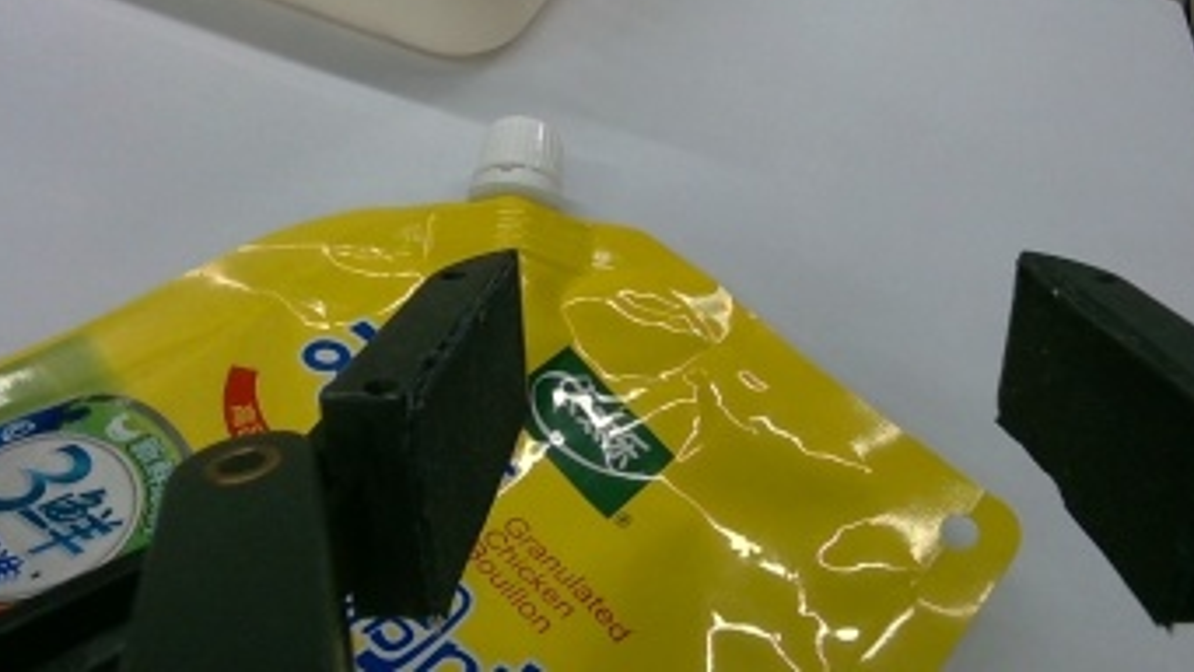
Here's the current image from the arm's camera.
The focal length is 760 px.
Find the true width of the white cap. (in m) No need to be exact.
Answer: 0.02 m
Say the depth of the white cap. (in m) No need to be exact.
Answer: 0.17 m
